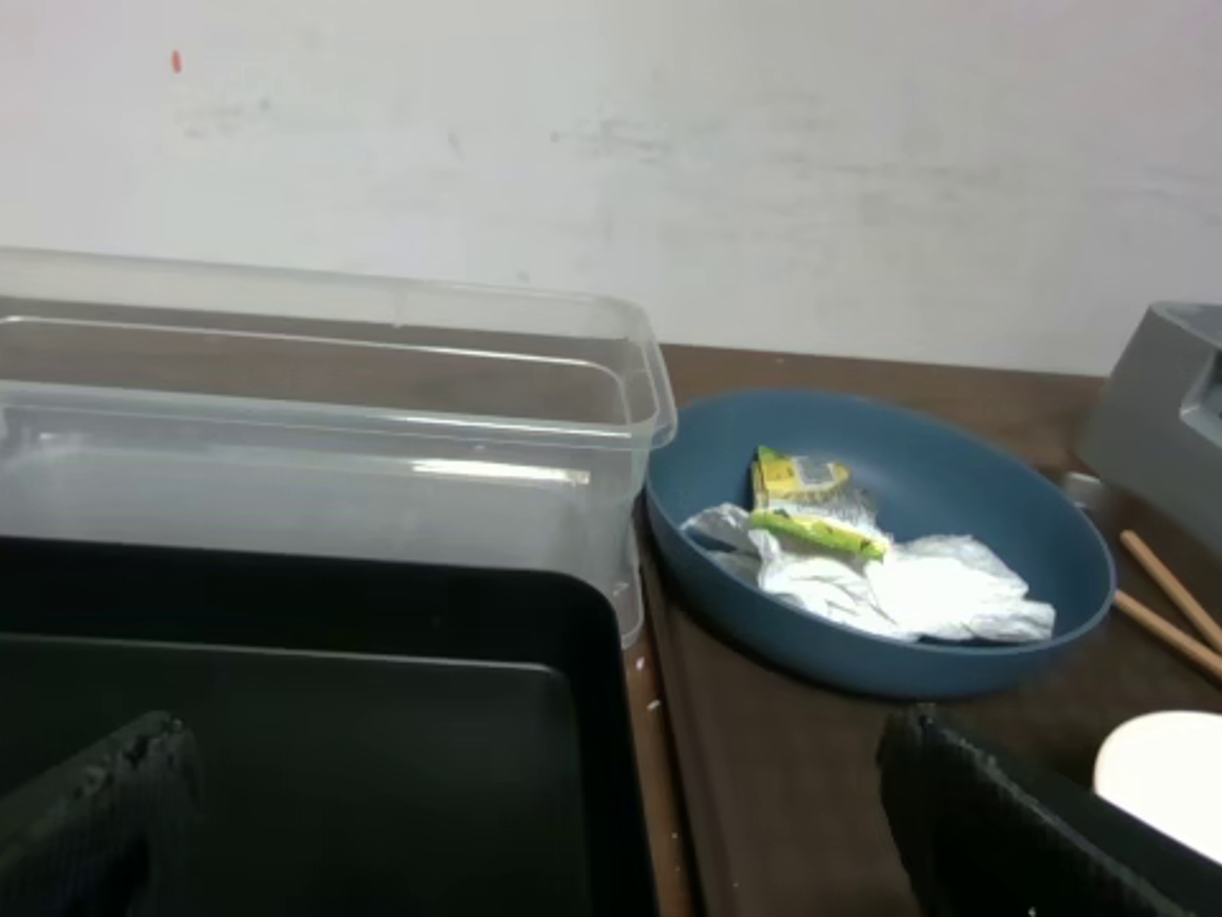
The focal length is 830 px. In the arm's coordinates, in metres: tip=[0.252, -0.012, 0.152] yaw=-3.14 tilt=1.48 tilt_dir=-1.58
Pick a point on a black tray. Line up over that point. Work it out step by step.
Black tray: pixel (395, 691)
Going straight down, the gripper lands: below the picture
Offset right in the picture ≈ -0.034 m
Offset up in the picture ≈ 0.156 m
Picture right, in the arm's axes = (cos(yaw), sin(yaw)) = (cos(-3.14), sin(-3.14)) = (-1.000, -0.002)
Picture up, in the arm's axes = (-sin(yaw), cos(yaw)) = (0.002, -1.000)
Move = offset right × picture right + offset up × picture up = -0.034 × (-1.000, -0.002) + 0.156 × (0.002, -1.000) = (0.034, -0.156) m
Goal = tip + move = (0.252, -0.012) + (0.034, -0.156) = (0.286, -0.168) m
Distance to move = √(0.034² + (-0.156)²) = 0.160 m
Lined up before moving (within 0.02 m)? 0.160 ≥ 0.02, so no
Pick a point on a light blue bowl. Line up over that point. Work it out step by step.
Light blue bowl: pixel (950, 487)
Going straight down, the gripper lands: below the picture
Offset right in the picture ≈ 0.230 m
Offset up in the picture ≈ 0.292 m
Picture right, in the arm's axes = (cos(yaw), sin(yaw)) = (cos(-3.14), sin(-3.14)) = (-1.000, -0.002)
Picture up, in the arm's axes = (-sin(yaw), cos(yaw)) = (0.002, -1.000)
Move = offset right × picture right + offset up × picture up = 0.230 × (-1.000, -0.002) + 0.292 × (0.002, -1.000) = (-0.229, -0.292) m
Goal = tip + move = (0.252, -0.012) + (-0.229, -0.292) = (0.023, -0.304) m
Distance to move = √((-0.229)² + (-0.292)²) = 0.371 m
Lined up before moving (within 0.02 m)? 0.371 ≥ 0.02, so no
